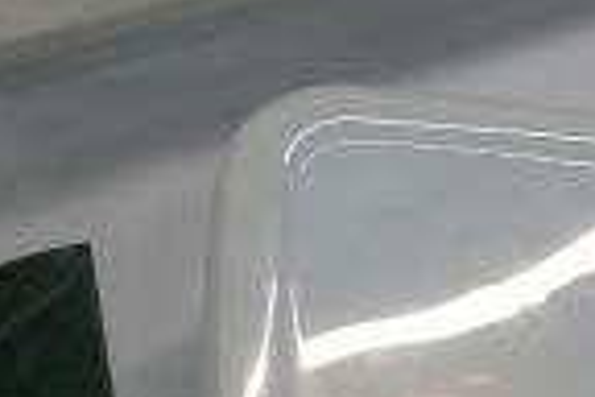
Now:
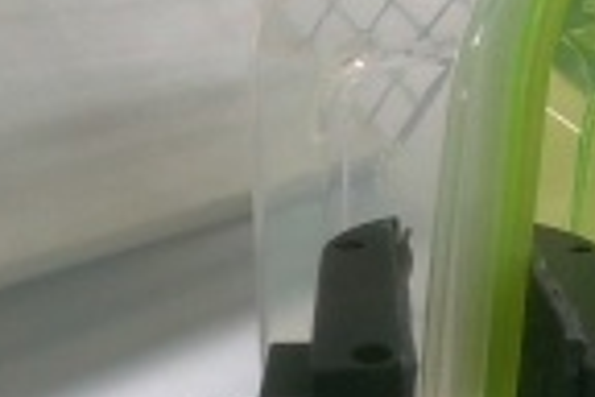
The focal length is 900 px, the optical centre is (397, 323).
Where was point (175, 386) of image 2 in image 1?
out of view
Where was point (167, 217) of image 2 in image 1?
out of view
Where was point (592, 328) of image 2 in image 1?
on the gripper
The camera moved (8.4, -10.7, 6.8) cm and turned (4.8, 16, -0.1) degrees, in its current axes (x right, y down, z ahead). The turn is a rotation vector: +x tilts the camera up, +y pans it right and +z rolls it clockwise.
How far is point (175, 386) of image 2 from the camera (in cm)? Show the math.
In image 1: out of view, so can't triangulate
Depth ~ 29.8 cm
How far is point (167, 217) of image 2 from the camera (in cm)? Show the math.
In image 1: out of view, so can't triangulate
Depth ~ 31.7 cm
